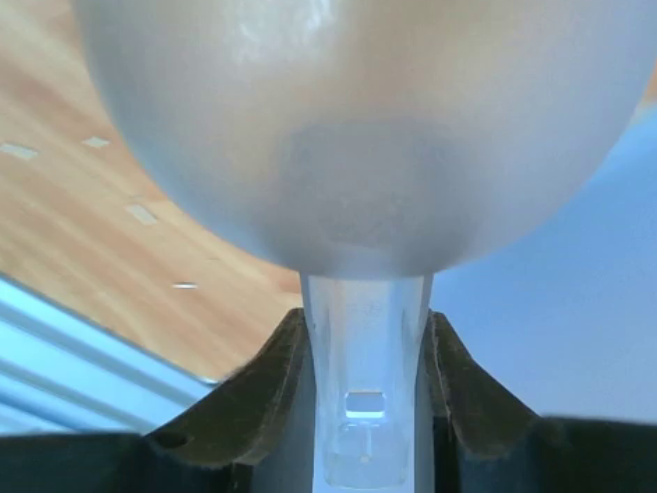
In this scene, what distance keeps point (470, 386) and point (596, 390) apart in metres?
0.21

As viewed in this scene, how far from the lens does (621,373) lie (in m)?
0.27

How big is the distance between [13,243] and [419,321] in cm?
17.9

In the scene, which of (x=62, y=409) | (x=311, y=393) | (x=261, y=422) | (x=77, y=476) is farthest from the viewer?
(x=62, y=409)

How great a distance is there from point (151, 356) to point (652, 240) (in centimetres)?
25.2

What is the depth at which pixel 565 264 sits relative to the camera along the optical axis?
0.31 m

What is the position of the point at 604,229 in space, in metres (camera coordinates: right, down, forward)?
(0.143, -0.009, 0.301)

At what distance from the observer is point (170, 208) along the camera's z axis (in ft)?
0.78

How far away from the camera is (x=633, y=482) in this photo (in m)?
0.03

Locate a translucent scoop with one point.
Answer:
(370, 91)

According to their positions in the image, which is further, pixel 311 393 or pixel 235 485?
pixel 311 393

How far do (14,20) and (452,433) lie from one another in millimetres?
177

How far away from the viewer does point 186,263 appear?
25.9cm

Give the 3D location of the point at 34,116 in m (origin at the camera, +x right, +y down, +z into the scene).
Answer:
(-0.097, -0.043, 0.203)

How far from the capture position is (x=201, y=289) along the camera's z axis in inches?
10.69

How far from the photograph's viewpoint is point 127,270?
0.26m

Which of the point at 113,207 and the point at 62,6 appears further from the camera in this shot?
the point at 113,207

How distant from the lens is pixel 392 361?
128 millimetres
